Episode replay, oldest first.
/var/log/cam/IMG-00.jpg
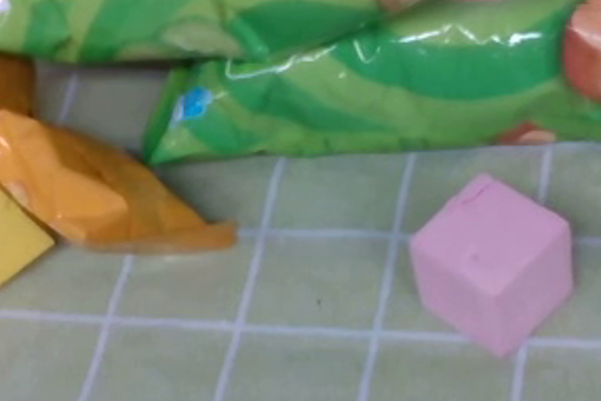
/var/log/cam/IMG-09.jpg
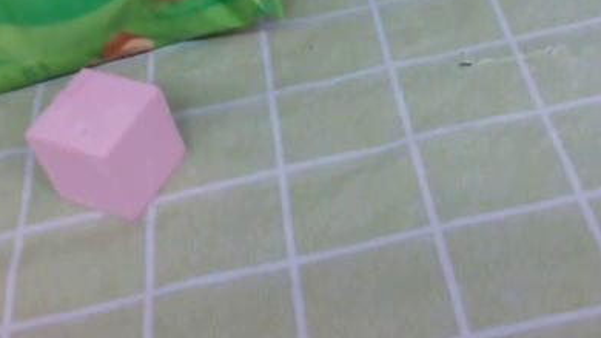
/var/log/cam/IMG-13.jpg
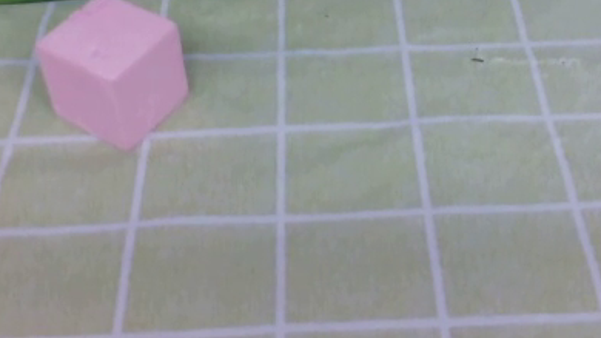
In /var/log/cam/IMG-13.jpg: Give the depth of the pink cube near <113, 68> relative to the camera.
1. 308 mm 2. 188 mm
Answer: 1. 308 mm
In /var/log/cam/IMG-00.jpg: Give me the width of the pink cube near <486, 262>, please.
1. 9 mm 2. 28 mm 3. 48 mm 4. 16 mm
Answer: 3. 48 mm
